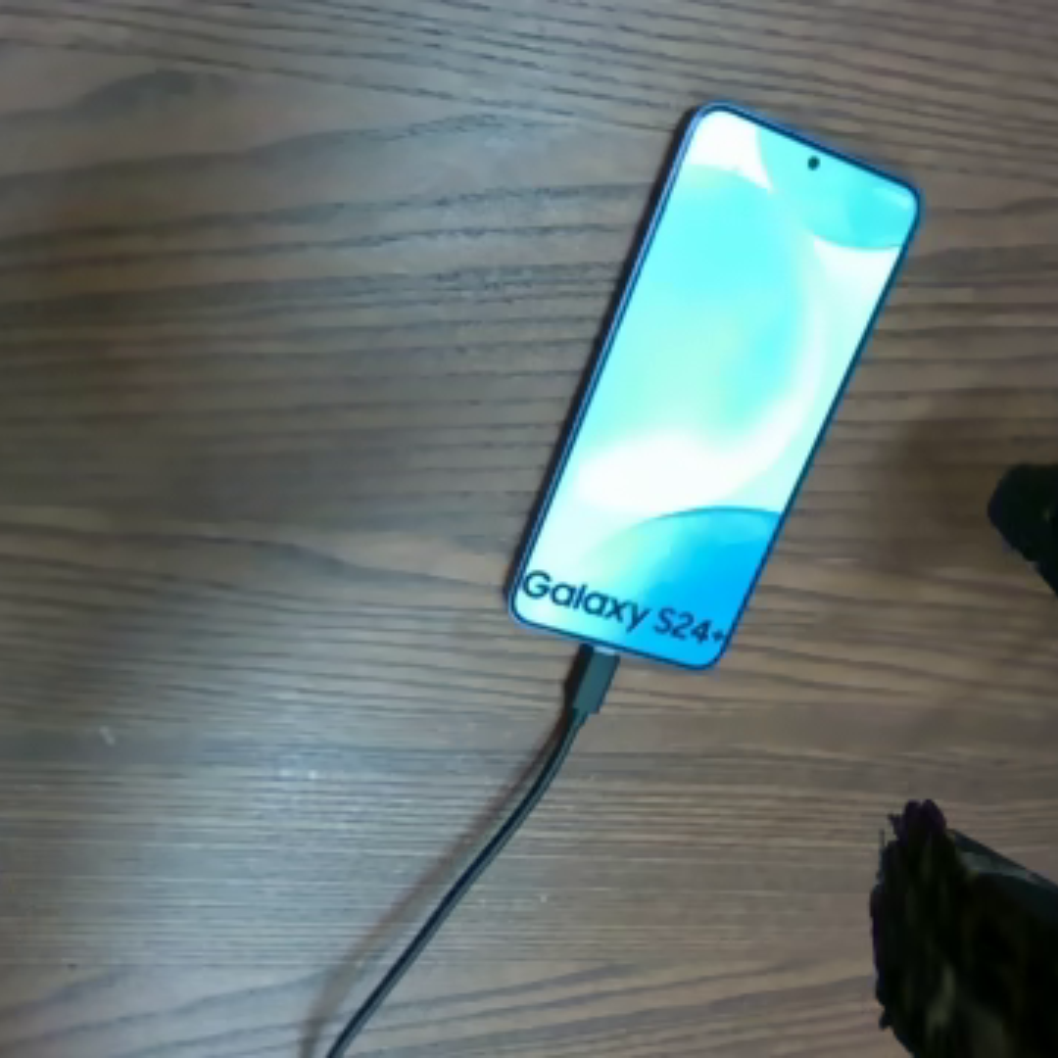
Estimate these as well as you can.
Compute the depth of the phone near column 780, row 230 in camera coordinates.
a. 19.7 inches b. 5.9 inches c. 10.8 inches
c

